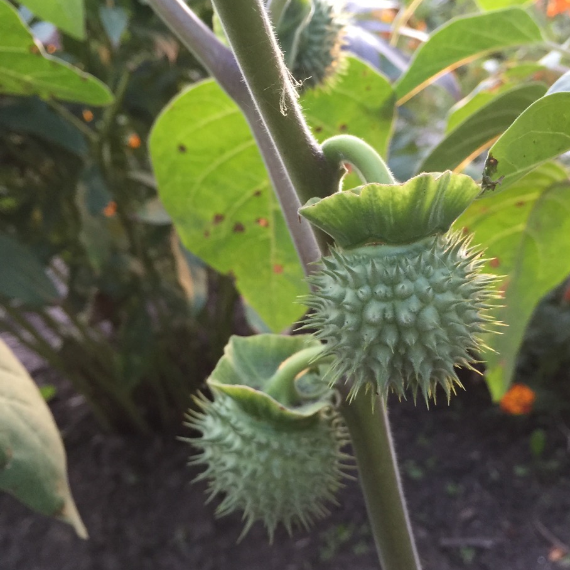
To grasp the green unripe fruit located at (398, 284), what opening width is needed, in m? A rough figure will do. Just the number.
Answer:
0.04
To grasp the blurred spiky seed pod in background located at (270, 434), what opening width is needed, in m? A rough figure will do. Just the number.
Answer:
0.04
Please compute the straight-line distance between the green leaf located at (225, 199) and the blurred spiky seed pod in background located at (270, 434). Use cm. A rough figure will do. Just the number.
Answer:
9
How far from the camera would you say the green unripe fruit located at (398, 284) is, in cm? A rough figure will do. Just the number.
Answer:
19
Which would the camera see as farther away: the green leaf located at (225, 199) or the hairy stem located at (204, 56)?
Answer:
green leaf
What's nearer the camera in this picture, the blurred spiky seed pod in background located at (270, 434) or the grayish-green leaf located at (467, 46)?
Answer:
blurred spiky seed pod in background
